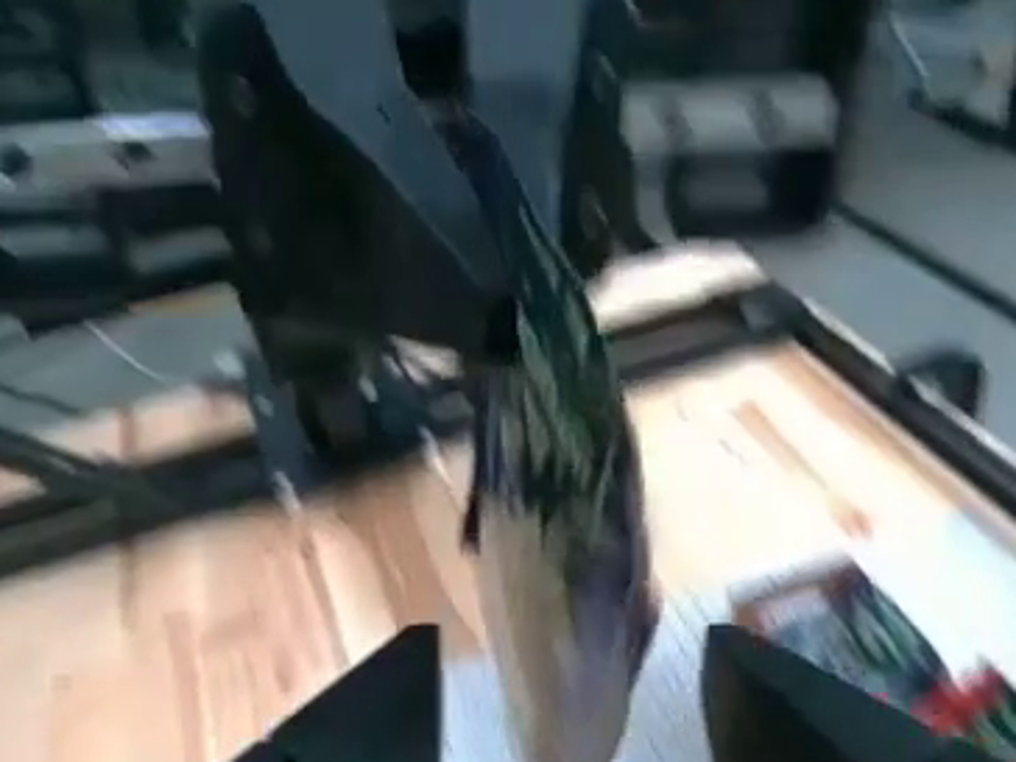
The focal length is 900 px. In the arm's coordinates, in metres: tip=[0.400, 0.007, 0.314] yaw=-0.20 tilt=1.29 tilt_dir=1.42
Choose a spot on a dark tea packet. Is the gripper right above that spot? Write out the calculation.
Dark tea packet: at (559, 531)
Where the gripper would land: (586, 654)
Offset right in the image ≈ -0.001 m
Offset up in the image ≈ 0.007 m
Image right, in the arm's axes = (cos(yaw), sin(yaw)) = (cos(-0.20), sin(-0.20)) = (0.980, -0.199)
Image up, in the arm's axes = (-sin(yaw), cos(yaw)) = (0.199, 0.980)
Move = offset right × image right + offset up × image up = -0.001 × (0.980, -0.199) + 0.007 × (0.199, 0.980) = (0.000, 0.007) m
New position = tip + move = (0.400, 0.007) + (0.000, 0.007) = (0.400, 0.014) m
Distance to move = √(0.000² + 0.007²) = 0.007 m
Lined up (within 0.02 m)? 0.007 < 0.02, so yes
